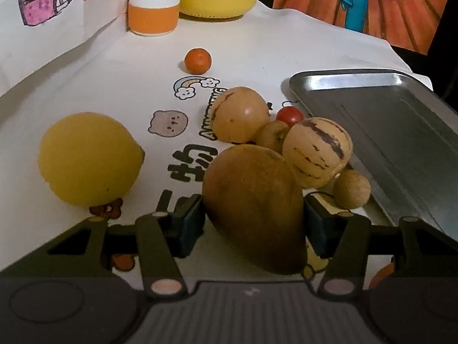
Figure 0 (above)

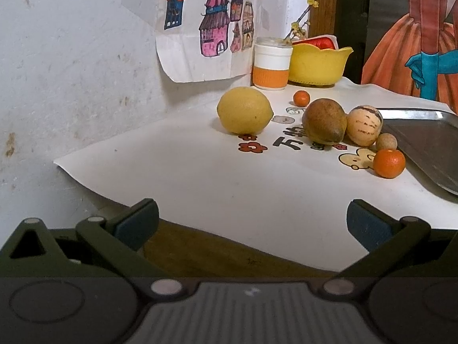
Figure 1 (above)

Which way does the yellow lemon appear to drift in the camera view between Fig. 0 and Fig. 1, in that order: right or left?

Right.

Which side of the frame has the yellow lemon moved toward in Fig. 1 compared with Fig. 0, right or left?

Right.

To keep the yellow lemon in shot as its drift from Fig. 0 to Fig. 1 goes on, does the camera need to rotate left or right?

Right.

